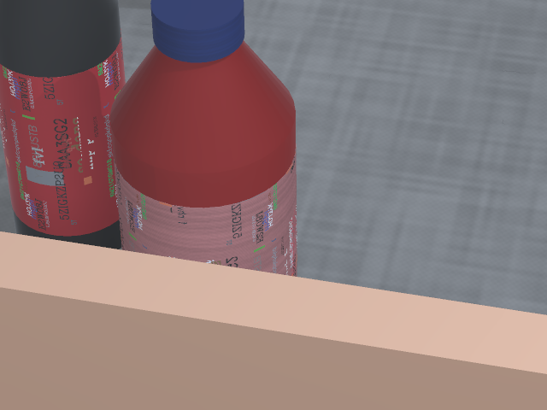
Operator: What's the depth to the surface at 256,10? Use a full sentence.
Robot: Seen from the camera, the surface at 256,10 lies at a depth of 84.6 cm.
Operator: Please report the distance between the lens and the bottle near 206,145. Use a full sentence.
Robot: Measured from the camera, the bottle near 206,145 is 60.0 cm away.
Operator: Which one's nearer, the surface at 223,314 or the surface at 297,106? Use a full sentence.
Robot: In the comparison between the surface at 223,314 and the surface at 297,106, the closer to the camera is the surface at 223,314.
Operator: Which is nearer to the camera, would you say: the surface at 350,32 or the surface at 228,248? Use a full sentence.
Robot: Looking at the surface at 350,32 and the surface at 228,248, the camera sits closer to the surface at 228,248.
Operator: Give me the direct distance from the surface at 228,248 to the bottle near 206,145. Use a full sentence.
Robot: The vector from the surface at 228,248 to the bottle near 206,145 has a length of 4.3 cm.
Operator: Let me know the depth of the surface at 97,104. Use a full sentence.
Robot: Seen from the camera, the surface at 97,104 lies at a depth of 67.7 cm.
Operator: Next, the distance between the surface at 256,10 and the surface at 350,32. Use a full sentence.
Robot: As the crow flies, the surface at 256,10 to the surface at 350,32 is 4.6 cm.
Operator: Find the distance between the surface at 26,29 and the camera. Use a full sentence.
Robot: The camera is separated from the surface at 26,29 by 65.0 cm.
